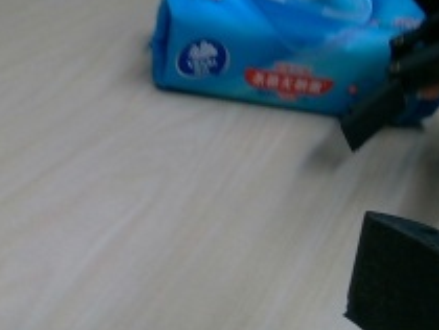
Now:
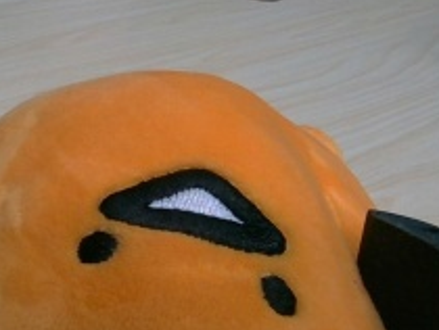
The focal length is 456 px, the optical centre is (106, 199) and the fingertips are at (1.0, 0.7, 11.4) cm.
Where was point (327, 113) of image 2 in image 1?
out of view
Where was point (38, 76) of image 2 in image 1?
out of view
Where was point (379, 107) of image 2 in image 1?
[28, 142]
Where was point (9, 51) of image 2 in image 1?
out of view
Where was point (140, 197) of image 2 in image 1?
out of view
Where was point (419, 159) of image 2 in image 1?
[49, 199]
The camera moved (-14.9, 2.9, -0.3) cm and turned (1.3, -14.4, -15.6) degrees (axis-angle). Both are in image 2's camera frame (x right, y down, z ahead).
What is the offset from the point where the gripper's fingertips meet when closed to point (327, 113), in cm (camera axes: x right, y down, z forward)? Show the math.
Match in image 1: out of view, so can't triangulate
Estimated depth ≈ 29.2 cm
Right of the camera = (x - centre x) * depth / focal length = (327 - 106) * 29.2 / 456 = 14.2 cm
Down from the camera = (y - centre y) * depth / focal length = (113 - 199) * 29.2 / 456 = -5.5 cm
Offset = (right, down, depth) - fingertips = (14.2, -5.5, 29.2) - (1.0, 0.7, 11.4) = (13.2, -6.2, 17.8) cm
If I closed now, would that point be between the fingertips? no
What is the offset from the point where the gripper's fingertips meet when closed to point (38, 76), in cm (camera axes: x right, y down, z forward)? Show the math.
Match in image 1: out of view, so can't triangulate
Estimated depth ≈ 30.3 cm
Right of the camera = (x - centre x) * depth / focal length = (38 - 106) * 30.3 / 456 = -4.5 cm
Down from the camera = (y - centre y) * depth / focal length = (76 - 199) * 30.3 / 456 = -8.2 cm
Offset = (right, down, depth) - fingertips = (-4.5, -8.2, 30.3) - (1.0, 0.7, 11.4) = (-5.5, -8.9, 18.9) cm
If I closed now, would that point be between the fingertips? no
